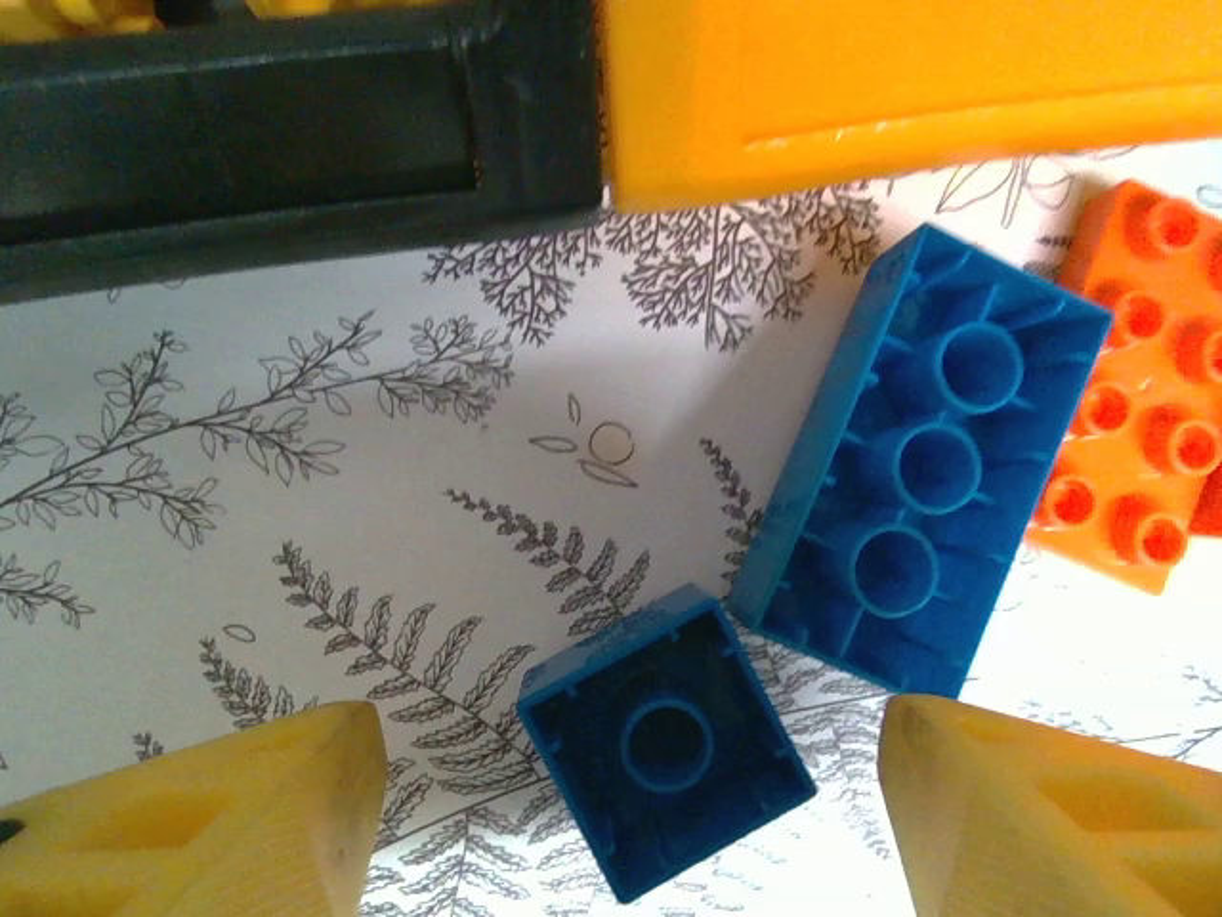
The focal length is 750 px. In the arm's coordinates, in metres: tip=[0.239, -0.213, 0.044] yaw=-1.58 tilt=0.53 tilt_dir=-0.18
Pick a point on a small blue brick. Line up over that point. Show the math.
Small blue brick: at (665, 765)
Where the gripper would land: (623, 708)
Error right in the image: about 0.006 m
Error up in the image: about -0.009 m
Image right, in the arm's axes = (cos(yaw), sin(yaw)) = (cos(-1.58), sin(-1.58)) = (-0.009, -1.000)
Image up, in the arm's axes = (-sin(yaw), cos(yaw)) = (1.000, -0.009)
Move = error right * image right + error up * image up = 0.006 * (-0.009, -1.000) + (-0.009) * (1.000, -0.009) = (-0.009, -0.006) m
New position = tip + move = (0.239, -0.213) + (-0.009, -0.006) = (0.230, -0.219) m
Length of the move = sqrt((-0.009)^2 + (-0.006)^2) = 0.011 m
Lined up before moving (within 0.02 m)? 0.011 < 0.02, so yes
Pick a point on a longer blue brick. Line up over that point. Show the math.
Longer blue brick: at (917, 497)
Where the gripper would land: (623, 708)
Error right in the image: about 0.044 m
Error up in the image: about 0.029 m
Image right, in the arm's axes = (cos(yaw), sin(yaw)) = (cos(-1.58), sin(-1.58)) = (-0.009, -1.000)
Image up, in the arm's axes = (-sin(yaw), cos(yaw)) = (1.000, -0.009)
Move = error right * image right + error up * image up = 0.044 * (-0.009, -1.000) + 0.029 * (1.000, -0.009) = (0.029, -0.044) m
New position = tip + move = (0.239, -0.213) + (0.029, -0.044) = (0.268, -0.257) m
Length of the move = sqrt(0.029^2 + (-0.044)^2) = 0.053 m
Lined up before moving (within 0.02 m)? 0.053 >= 0.02, so no
